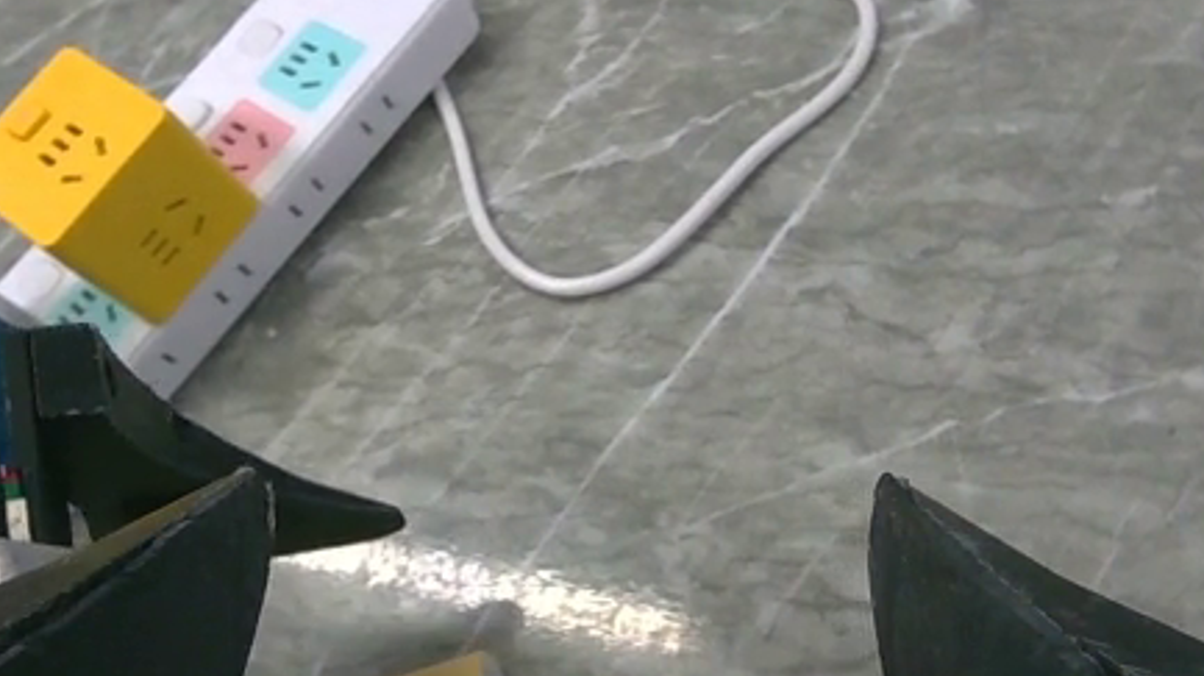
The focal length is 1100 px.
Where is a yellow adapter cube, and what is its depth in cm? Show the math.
Location: (87, 162)
Endpoints: (54, 253), (168, 113)
Size in the image = sqrt((168 - 54)^2 + (253 - 113)^2) = 181 px
Real size ≈ 5.6 cm
Distance from the camera = focal length * real size / size in the image = 1100 * 5.6 / 181 = 34.0 cm
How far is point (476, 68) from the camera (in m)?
0.446
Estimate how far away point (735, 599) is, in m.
0.332
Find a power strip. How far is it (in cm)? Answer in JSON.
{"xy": [360, 29], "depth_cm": 41.9}
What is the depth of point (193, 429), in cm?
25.3
